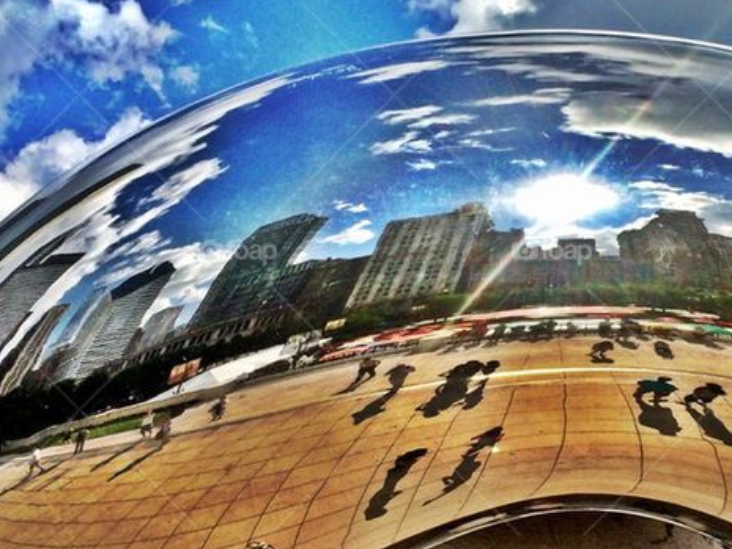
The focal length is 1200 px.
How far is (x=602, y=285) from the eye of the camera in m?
5.97

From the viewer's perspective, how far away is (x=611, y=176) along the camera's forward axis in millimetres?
6157

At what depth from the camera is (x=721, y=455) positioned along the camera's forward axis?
20.1 feet

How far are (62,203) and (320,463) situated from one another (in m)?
2.46

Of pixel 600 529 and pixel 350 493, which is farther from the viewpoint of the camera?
pixel 600 529

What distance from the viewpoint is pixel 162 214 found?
6.67 m

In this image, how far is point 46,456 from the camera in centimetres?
656

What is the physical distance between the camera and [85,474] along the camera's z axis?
6.46 m

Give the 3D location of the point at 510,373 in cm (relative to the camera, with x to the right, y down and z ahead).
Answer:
(73, 50, 600)

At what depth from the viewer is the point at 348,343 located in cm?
607

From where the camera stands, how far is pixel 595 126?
6.38 m

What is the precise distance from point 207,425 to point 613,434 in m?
2.09

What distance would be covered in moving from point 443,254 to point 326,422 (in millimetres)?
1035

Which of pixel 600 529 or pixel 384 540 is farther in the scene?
pixel 600 529

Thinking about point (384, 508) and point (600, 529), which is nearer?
point (384, 508)

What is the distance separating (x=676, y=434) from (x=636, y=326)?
2.11 ft

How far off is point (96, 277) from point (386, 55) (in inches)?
87.5

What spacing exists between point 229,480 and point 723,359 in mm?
2603

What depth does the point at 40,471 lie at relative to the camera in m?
6.58

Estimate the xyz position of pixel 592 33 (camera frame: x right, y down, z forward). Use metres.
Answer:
(1.49, -1.58, 7.89)

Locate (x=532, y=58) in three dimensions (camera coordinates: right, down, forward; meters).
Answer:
(0.97, -1.26, 7.03)
